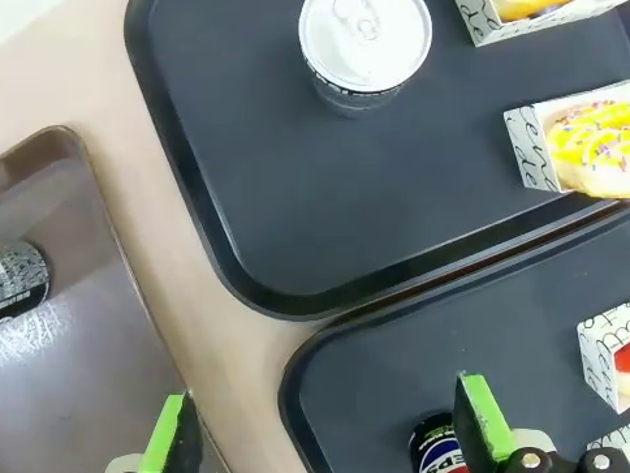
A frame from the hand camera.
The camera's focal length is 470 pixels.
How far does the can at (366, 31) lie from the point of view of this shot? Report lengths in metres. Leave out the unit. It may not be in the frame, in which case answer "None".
0.164
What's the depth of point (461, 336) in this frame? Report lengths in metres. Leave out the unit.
0.307
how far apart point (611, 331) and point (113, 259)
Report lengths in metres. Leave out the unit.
0.347
